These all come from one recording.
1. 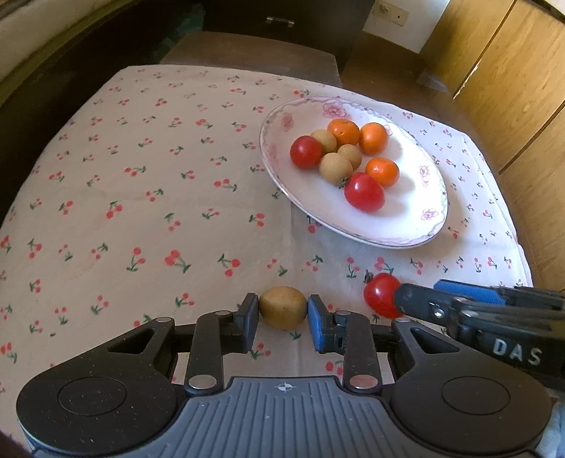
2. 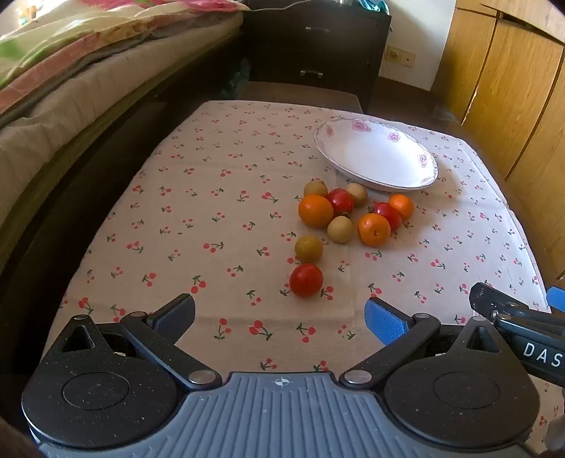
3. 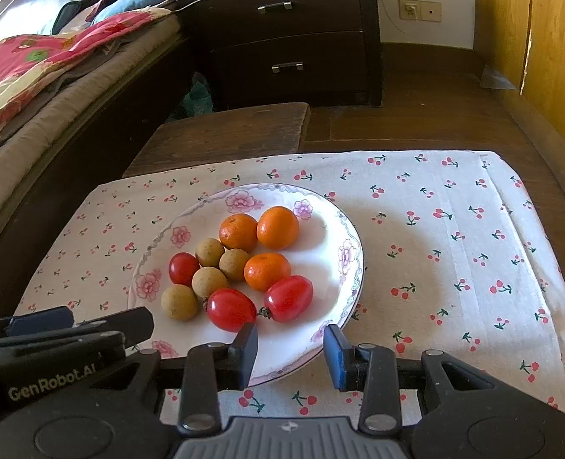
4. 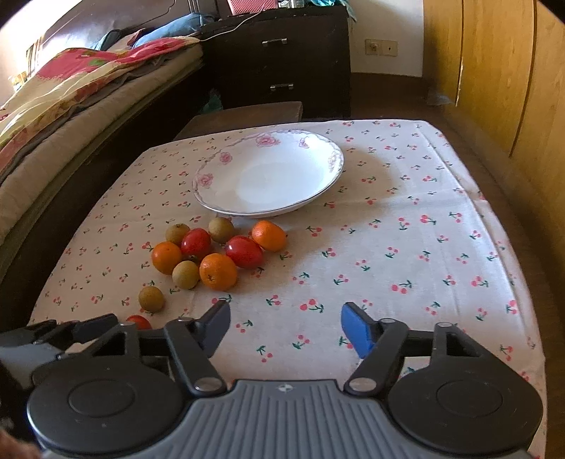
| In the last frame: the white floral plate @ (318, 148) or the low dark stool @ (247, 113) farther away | The low dark stool |
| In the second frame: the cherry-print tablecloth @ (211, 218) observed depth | 268 mm |
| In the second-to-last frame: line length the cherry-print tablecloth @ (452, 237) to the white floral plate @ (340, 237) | 100 mm |
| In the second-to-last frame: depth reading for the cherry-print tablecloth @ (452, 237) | 235 mm |
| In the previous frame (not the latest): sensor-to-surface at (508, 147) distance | 678 mm |
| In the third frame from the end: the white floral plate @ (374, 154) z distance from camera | 370 mm |
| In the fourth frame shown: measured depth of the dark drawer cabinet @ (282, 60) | 800 mm |
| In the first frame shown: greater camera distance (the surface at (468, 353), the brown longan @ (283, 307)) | The brown longan @ (283, 307) |
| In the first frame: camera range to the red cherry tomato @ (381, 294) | 175 mm |
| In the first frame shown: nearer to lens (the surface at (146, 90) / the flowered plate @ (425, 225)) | The flowered plate @ (425, 225) |
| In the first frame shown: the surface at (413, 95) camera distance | 974 mm |
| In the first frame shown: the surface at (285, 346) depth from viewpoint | 165 mm |
